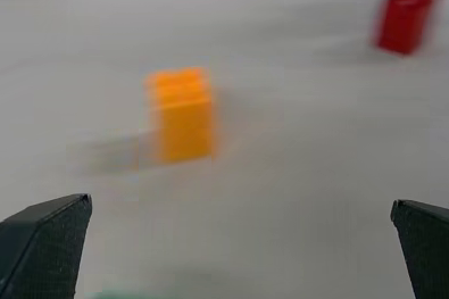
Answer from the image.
Query: If a wiper moved leftward across the whole photo, which would it pass later, the red cube @ x=407, y=7 or the orange cube @ x=182, y=98?
Result: The orange cube
Query: In the camera's view, should the gripper head left or right to get from the orange cube @ x=182, y=98 to the red cube @ x=407, y=7?
Result: Right
